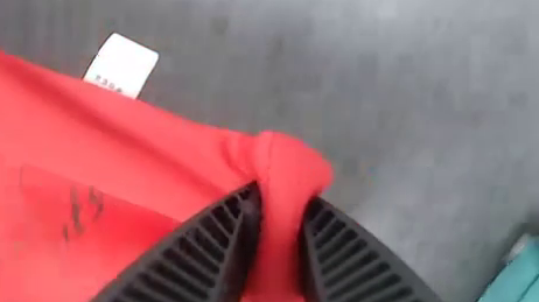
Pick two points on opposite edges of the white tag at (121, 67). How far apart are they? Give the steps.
Actual span ~ 2.7 cm
Edge pixels: (96, 54), (145, 79)
Span in the image = sqrt((145 - 96)**2 + (79 - 54)**2) = 55 px
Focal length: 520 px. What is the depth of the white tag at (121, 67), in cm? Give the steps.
Distance from the camera = focal length * actual span / span in the image = 520 * 2.7 / 55 = 25.5 cm
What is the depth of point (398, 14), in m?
0.295
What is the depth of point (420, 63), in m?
0.296
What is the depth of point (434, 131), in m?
0.296
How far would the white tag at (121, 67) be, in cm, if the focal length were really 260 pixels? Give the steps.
Distance from the camera = focal length * actual span / span in the image = 260 * 2.7 / 55 = 12.8 cm
